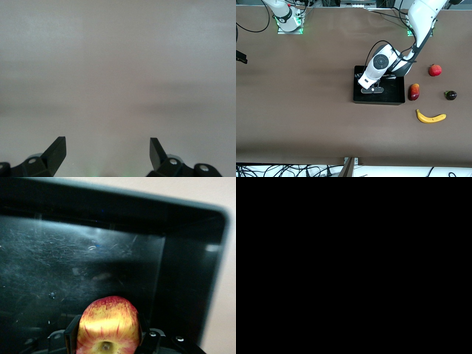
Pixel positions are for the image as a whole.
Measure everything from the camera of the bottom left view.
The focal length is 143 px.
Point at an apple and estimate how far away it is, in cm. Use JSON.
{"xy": [109, 315], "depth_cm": 13.2}
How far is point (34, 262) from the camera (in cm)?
19.1
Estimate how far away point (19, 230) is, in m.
0.181
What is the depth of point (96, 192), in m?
0.097
